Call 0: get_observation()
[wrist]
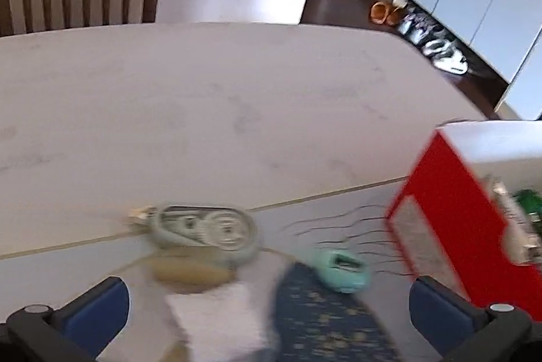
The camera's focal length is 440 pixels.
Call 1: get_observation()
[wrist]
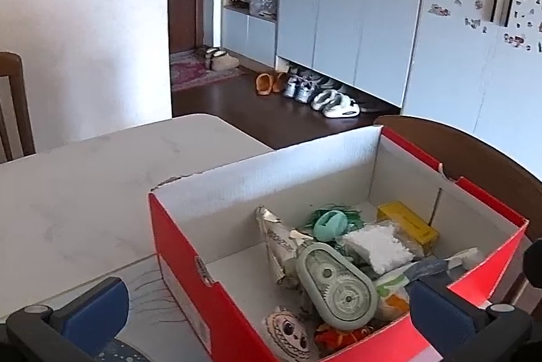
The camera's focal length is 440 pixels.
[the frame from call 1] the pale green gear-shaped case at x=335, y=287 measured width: 1.9 in
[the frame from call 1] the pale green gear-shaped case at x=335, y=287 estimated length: 3.3 in
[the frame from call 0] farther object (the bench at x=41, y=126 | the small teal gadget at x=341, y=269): The bench
